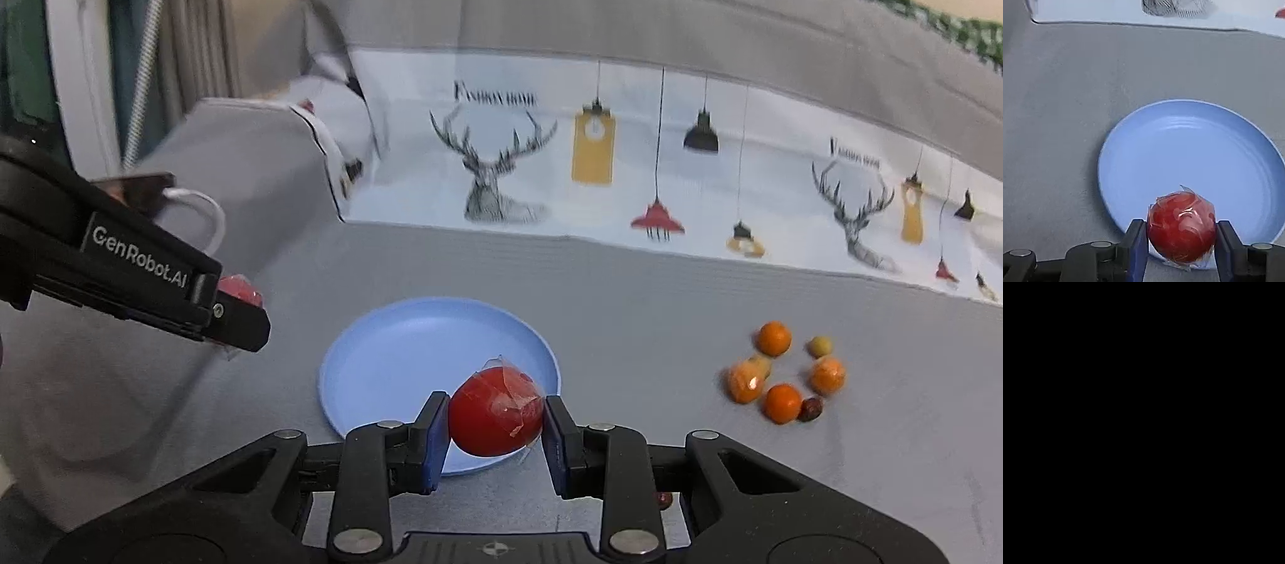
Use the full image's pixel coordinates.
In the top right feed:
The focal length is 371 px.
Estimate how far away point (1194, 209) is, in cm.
14.1
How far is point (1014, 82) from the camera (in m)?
0.41
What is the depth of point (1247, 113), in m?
0.46
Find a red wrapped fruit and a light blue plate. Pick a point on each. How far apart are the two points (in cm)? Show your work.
Red wrapped fruit: pixel (1182, 228), depth ≈ 13.4 cm
Light blue plate: pixel (1194, 151), depth ≈ 40.0 cm
Offset in the image plane ≈ 2.3 cm
Depth offset = 40.0 - 13.4 = 26.6 cm
Distance = √(offset in the image plane² + depth offset²) = √(2.3² + 26.6²) = 26.7 cm
